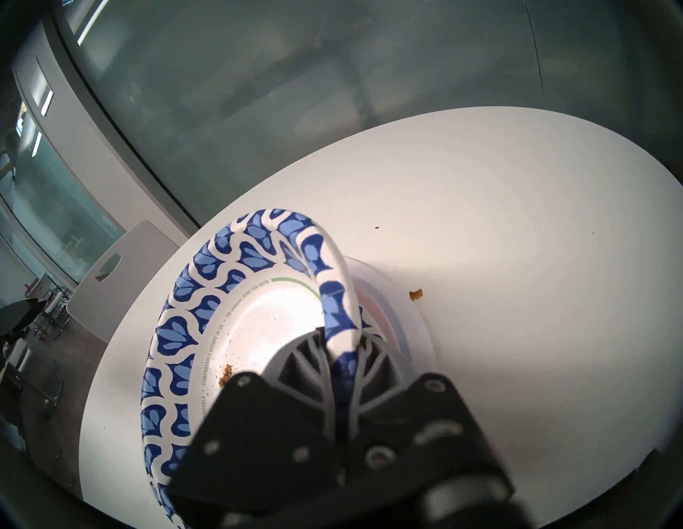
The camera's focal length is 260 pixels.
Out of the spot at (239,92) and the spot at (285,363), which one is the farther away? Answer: The spot at (239,92).
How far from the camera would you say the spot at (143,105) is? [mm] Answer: Roughly 792 millimeters.
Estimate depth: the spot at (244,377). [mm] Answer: Roughly 75 millimeters.
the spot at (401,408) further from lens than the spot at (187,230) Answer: No.
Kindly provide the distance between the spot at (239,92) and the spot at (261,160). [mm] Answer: Roughly 223 millimeters.
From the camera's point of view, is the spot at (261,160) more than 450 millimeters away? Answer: Yes.
